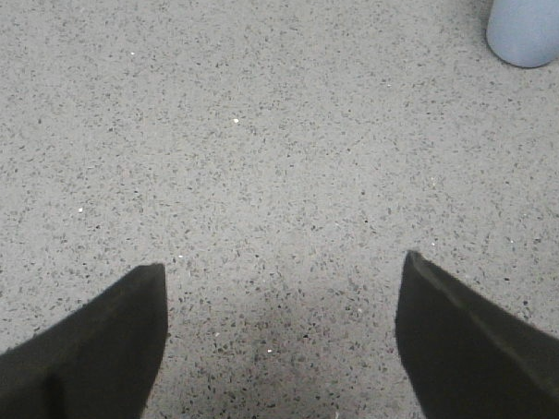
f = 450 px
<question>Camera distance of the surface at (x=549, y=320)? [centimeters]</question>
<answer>26.1</answer>
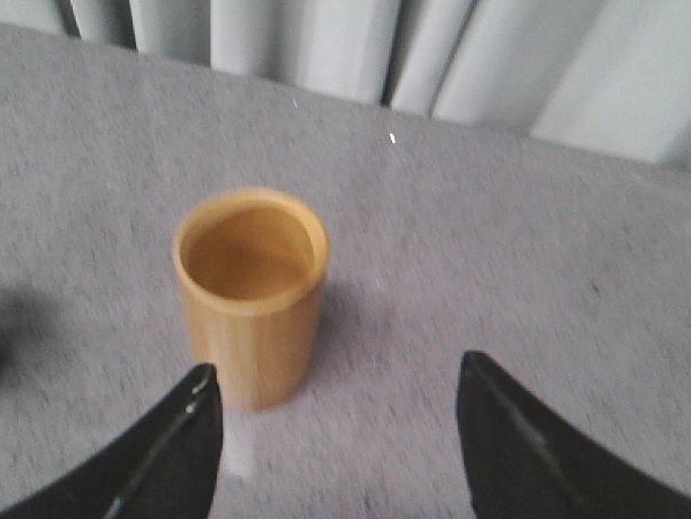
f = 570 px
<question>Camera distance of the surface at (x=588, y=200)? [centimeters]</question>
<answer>54.5</answer>
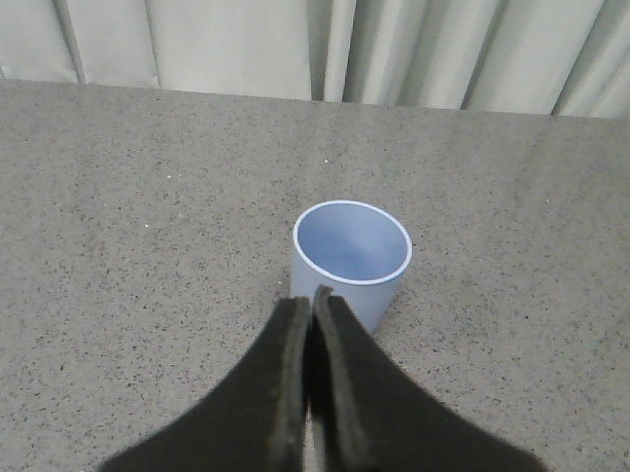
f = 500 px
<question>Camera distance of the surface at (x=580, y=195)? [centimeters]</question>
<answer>58.5</answer>
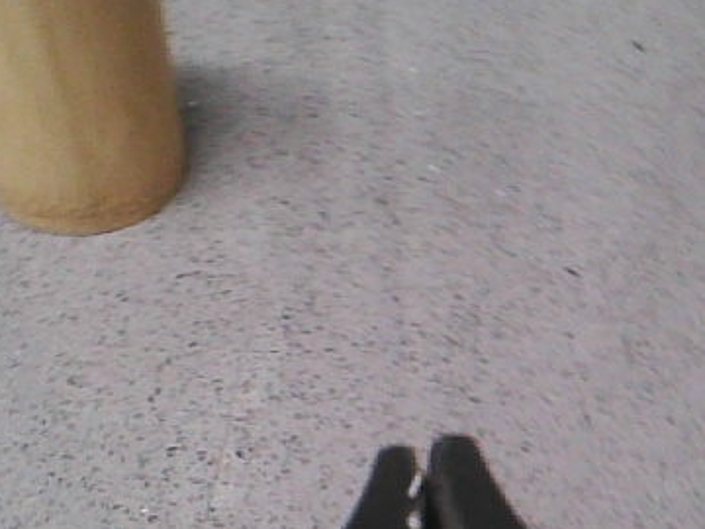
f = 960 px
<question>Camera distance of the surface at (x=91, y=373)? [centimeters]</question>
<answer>34.2</answer>
